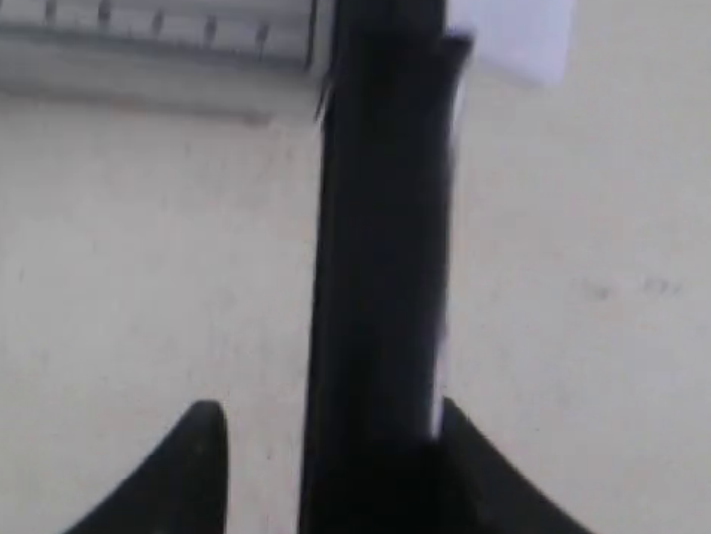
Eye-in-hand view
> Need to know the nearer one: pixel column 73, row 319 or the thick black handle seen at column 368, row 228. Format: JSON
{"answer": "thick black handle seen at column 368, row 228"}
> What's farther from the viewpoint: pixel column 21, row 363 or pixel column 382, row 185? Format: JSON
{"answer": "pixel column 21, row 363"}
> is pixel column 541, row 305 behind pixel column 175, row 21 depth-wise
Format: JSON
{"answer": true}
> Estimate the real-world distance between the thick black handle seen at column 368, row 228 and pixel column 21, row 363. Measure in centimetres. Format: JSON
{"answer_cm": 11.3}
